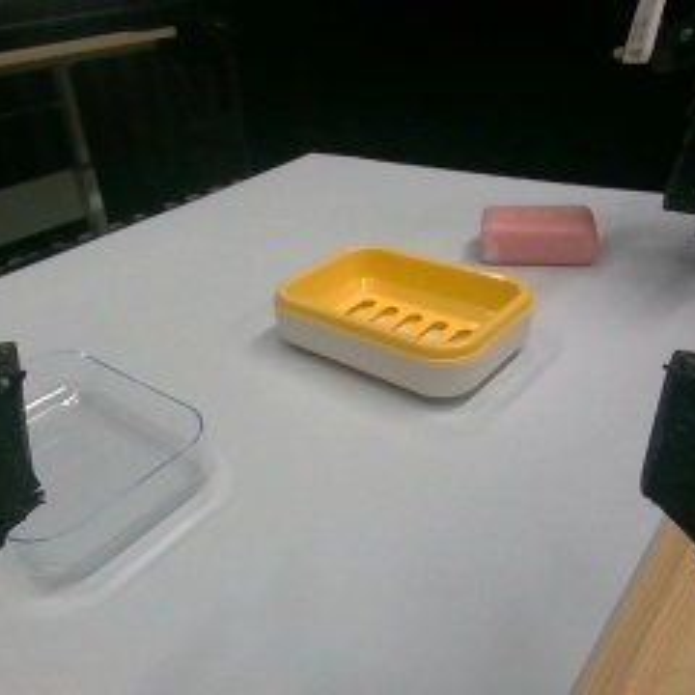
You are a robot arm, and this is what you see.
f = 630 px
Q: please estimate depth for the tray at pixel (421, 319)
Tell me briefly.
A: Roughly 374 mm.
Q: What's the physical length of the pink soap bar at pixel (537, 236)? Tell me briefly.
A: Around 73 mm, longest side.
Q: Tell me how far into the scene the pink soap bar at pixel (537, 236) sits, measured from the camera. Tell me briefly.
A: The pink soap bar at pixel (537, 236) sits about 433 mm away.
